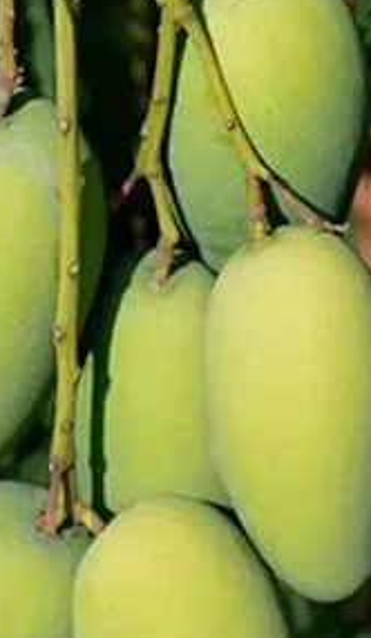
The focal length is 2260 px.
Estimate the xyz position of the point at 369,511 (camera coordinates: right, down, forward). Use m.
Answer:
(0.04, 0.04, 0.46)

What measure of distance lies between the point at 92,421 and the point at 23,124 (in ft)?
0.22

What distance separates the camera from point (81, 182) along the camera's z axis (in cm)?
47

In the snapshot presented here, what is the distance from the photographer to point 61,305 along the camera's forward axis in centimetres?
45

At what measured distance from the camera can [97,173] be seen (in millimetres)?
485

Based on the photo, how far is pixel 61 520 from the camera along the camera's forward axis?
1.59ft

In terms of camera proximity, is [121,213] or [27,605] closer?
[27,605]

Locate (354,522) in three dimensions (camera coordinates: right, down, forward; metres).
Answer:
(0.03, 0.04, 0.45)

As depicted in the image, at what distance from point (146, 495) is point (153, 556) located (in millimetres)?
36

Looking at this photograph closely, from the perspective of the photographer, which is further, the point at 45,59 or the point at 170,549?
the point at 45,59

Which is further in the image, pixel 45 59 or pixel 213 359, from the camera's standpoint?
pixel 45 59

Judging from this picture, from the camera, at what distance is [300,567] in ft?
1.50

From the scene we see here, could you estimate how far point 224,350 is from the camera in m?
0.45

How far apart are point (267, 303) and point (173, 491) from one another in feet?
0.19

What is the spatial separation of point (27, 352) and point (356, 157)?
0.08 metres

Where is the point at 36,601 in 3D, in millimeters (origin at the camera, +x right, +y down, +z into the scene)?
(-31, 59, 473)

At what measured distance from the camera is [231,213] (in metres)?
0.48

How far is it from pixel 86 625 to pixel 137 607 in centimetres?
2

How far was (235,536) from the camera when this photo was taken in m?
0.47

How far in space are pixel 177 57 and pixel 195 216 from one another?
1.4 inches

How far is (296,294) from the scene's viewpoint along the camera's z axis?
444mm
